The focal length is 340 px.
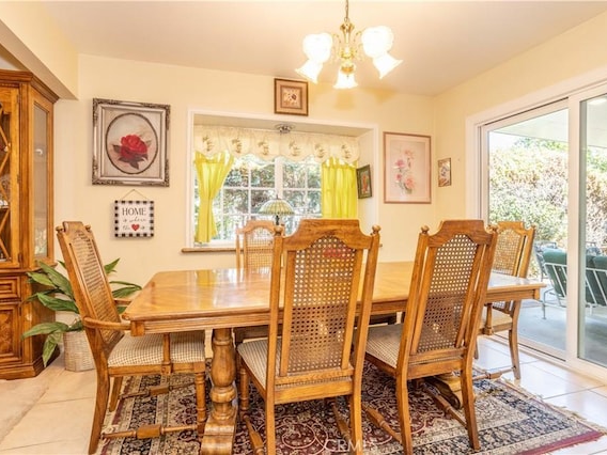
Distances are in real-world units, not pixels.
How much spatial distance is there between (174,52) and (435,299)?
2.81 meters

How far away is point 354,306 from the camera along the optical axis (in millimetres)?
1374

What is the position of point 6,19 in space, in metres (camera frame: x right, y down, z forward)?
(-1.58, -1.10, 1.80)

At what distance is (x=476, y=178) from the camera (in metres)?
3.51

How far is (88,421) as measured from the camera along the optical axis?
186 centimetres

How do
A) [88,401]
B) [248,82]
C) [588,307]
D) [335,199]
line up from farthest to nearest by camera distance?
[335,199]
[248,82]
[588,307]
[88,401]

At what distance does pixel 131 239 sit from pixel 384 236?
255 centimetres

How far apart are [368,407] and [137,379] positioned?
61.5 inches

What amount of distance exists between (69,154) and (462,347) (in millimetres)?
3228

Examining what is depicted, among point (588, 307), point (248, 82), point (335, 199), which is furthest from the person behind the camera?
point (335, 199)

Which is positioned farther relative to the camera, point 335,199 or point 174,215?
point 335,199

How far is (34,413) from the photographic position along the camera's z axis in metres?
1.92

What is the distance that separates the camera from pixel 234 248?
10.9 ft

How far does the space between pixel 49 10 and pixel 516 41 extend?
3.42 meters

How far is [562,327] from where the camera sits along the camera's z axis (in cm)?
286

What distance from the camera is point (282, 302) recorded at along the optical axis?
1.49m

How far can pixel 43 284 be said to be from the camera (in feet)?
8.17

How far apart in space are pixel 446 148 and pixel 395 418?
2.92 meters

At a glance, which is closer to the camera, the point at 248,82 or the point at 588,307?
the point at 588,307

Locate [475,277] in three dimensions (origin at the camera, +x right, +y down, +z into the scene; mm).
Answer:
(785, 228, 1597)

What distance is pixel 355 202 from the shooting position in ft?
13.2

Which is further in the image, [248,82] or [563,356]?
[248,82]

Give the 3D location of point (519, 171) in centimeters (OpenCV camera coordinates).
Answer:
(198, -51, 320)
